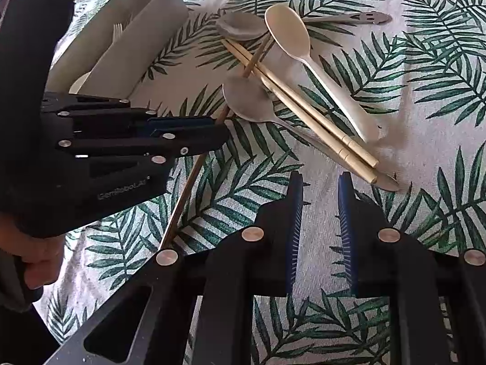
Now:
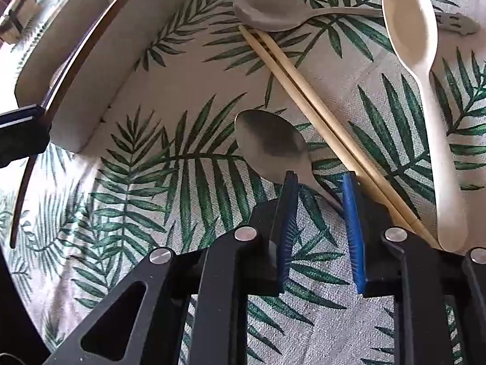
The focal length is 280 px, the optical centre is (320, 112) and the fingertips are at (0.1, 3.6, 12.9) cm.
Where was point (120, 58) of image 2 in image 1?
[129, 74]
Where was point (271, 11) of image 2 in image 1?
[243, 27]
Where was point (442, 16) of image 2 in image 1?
[360, 15]
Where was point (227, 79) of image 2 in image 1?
[215, 74]
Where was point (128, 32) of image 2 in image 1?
[133, 56]
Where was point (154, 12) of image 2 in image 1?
[152, 41]
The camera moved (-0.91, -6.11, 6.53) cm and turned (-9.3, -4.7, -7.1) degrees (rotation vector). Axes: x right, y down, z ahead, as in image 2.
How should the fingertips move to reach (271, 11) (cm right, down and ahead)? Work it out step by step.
Same point in image 1: (243, 27)
Lens distortion: small
Without the rotation = (243, 27) rotated by (9.3, 4.7, 7.1) degrees = (277, -32)
Disparity in y = -32 − 11 = -43 px
Pixels from centre = -32 − 112 = -144 px
Depth = (focal length × move down − pixels from centre × move ahead) / disparity = (280 × (-6.11) − (-144) × 6.53) / (-43) = (-1710.8 − (-940.32)) / (-43) = -770.48 / (-43) = 17.9 cm
Right of the camera ≈ -3.3 cm
Down from the camera ≈ -6.8 cm
From the fingertips = (right, down, depth) − fingertips = (-3.3, -6.8, 17.9) − (0.1, 3.6, 12.9) = (-3.4, -10.4, 5.0) cm
Would the fingertips close on that exact spot? no
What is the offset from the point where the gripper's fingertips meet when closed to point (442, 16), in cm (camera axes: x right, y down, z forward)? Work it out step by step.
Same point in image 1: (360, 15)
Lens distortion: too large to triangulate
Depth by eye ≈ 16.7 cm
Right of the camera ≈ 8.2 cm
Down from the camera ≈ -6.4 cm
From the fingertips = (right, down, depth) − fingertips = (8.2, -6.4, 16.7) − (0.1, 3.6, 12.9) = (8.1, -10.0, 3.8) cm
Would the fingertips close on that exact spot? no
